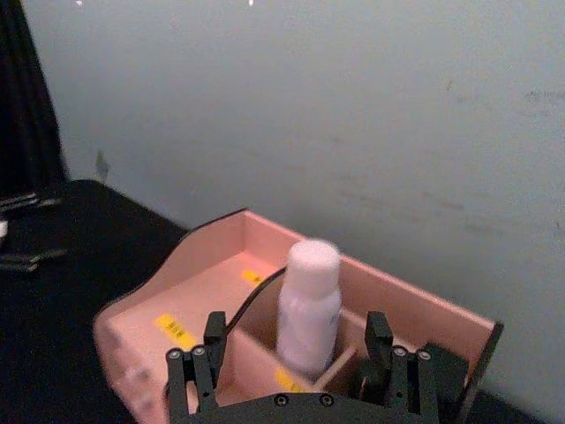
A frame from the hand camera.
Input: What's the watermelon frost's width (metres)? Reply in plain English.
Output: Around 0.04 meters across.
Input: Length of the watermelon frost (metres)? Reply in plain English.
Output: 0.10 meters end to end.
Input: Please compute the straight-line distance between the watermelon frost at (306, 305) and the tiered storage box at (203, 291). Give it in metres. Reply in plain English.
Output: Best guess: 0.16 meters.
